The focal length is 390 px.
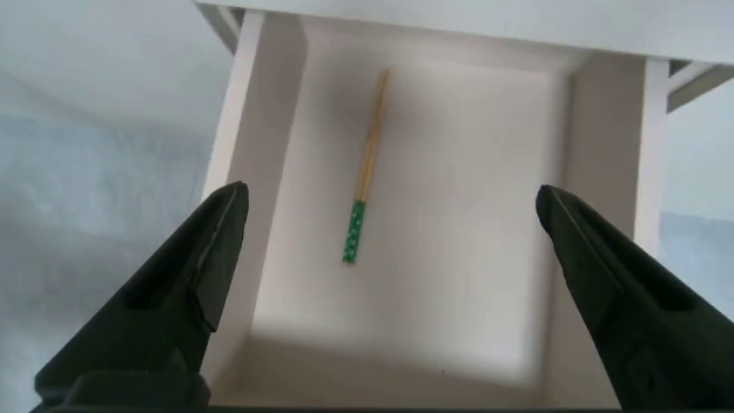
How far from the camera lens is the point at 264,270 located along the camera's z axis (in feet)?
1.477

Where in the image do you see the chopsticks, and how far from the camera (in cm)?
[367, 170], 45.5 cm

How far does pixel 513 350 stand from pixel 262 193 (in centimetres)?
32.5

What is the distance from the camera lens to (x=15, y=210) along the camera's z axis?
87.1 centimetres

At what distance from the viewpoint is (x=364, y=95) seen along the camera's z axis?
46.7 centimetres

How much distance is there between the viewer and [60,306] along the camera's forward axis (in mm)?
829

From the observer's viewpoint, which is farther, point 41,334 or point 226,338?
point 41,334

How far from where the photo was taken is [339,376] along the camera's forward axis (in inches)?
17.17

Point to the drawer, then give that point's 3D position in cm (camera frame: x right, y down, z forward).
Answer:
[247,170], at (-11.8, -3.5, 37.6)

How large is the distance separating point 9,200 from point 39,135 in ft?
0.533

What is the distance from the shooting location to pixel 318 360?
43.9 cm

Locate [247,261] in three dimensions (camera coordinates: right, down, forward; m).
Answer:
(-0.127, 0.058, 0.404)

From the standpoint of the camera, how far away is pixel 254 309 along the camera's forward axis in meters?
0.441

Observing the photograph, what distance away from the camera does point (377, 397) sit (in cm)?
43.1

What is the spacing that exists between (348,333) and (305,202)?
16.3 centimetres

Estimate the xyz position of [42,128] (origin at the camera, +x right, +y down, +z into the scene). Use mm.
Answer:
(-768, -185, 896)

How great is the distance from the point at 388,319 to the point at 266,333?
0.467ft

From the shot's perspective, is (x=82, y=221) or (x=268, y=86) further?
(x=82, y=221)
